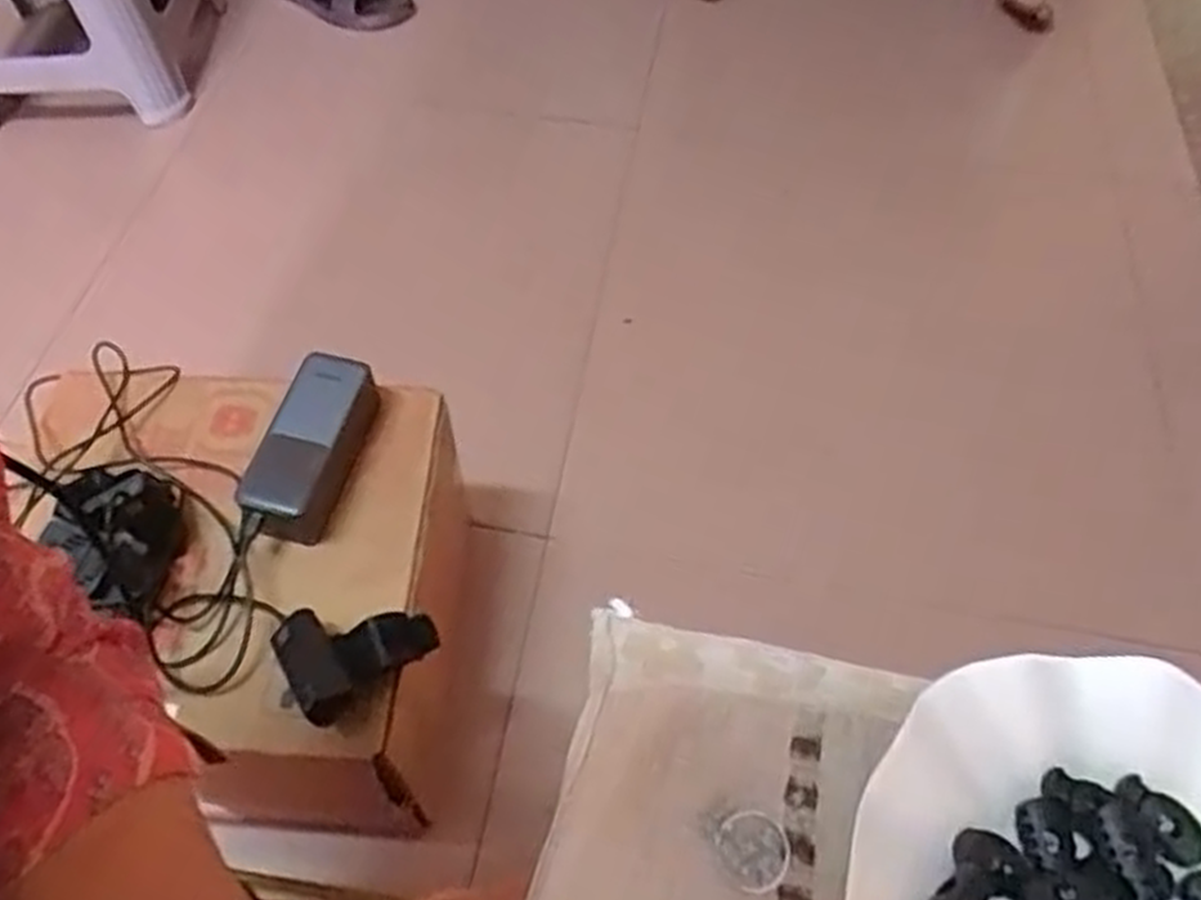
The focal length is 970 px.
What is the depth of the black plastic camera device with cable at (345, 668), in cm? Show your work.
Edge pixels: (270, 642), (441, 642)
Real span ≈ 10.9 cm
Span in pixels = 441 - 270 = 171 px
Distance = focal length · real span / span in pixels = 970 · 10.9 / 171 = 61.8 cm
